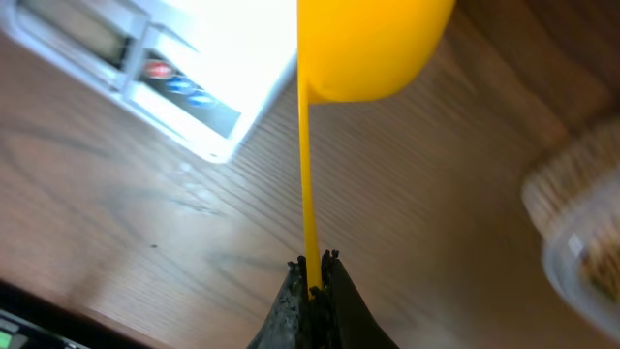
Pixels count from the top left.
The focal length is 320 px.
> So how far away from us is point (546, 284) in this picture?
25.9 cm.
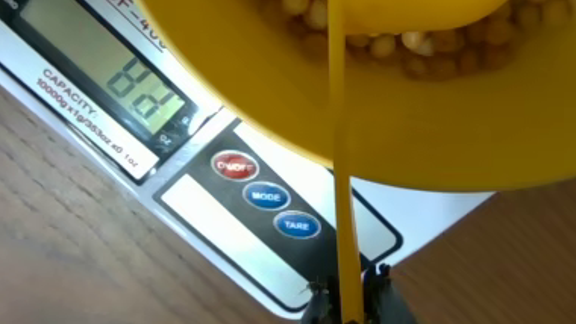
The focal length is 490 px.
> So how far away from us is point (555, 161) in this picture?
8.4 cm.
